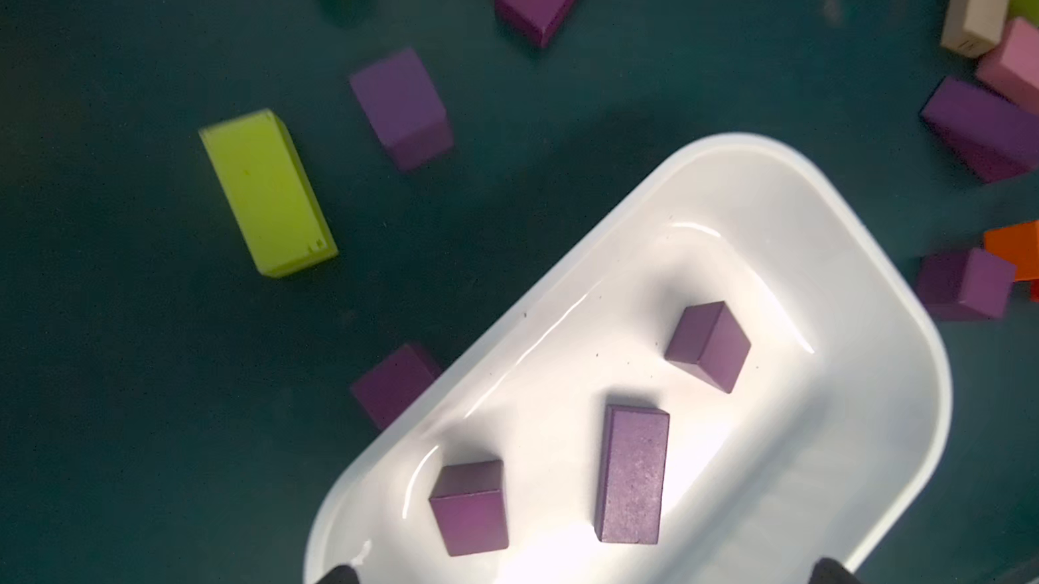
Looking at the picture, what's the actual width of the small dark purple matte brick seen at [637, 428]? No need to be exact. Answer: 30 millimetres.
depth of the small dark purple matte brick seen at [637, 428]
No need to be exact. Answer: 215 millimetres.
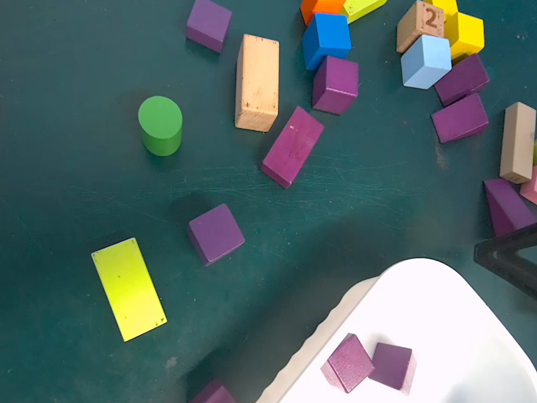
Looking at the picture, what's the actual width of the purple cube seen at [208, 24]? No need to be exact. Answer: 31 millimetres.
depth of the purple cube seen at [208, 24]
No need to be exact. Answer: 262 millimetres.
